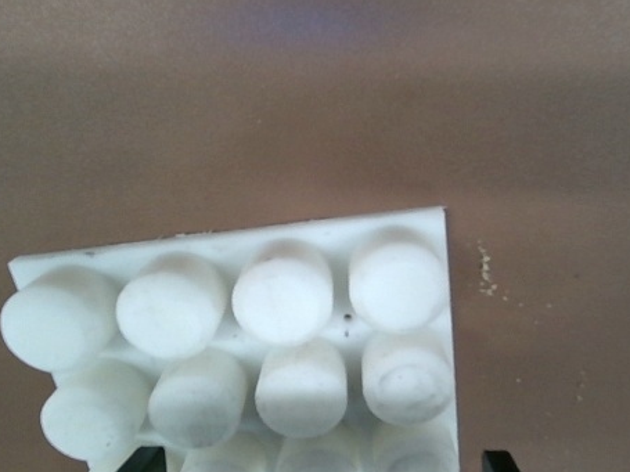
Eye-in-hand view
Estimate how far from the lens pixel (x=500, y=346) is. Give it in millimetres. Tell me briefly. 173 millimetres or so.
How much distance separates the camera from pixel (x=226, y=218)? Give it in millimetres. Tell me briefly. 165 millimetres or so.
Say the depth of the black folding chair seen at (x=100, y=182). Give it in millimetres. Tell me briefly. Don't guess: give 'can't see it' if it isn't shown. can't see it
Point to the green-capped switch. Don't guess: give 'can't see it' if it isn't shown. can't see it
